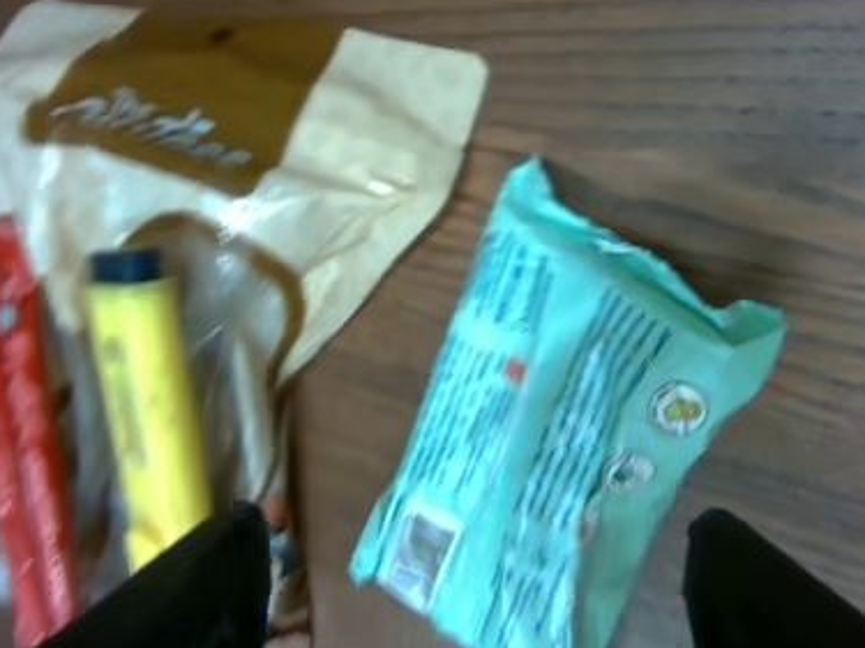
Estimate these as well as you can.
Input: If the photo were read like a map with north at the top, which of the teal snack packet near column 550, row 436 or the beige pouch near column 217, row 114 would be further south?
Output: the teal snack packet
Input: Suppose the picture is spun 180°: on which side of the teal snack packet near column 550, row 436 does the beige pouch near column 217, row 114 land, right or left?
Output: right
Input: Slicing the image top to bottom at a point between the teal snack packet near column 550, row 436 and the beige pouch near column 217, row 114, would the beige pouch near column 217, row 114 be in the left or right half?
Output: left
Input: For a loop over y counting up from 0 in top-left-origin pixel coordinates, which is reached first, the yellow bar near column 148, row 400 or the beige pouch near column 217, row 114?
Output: the beige pouch
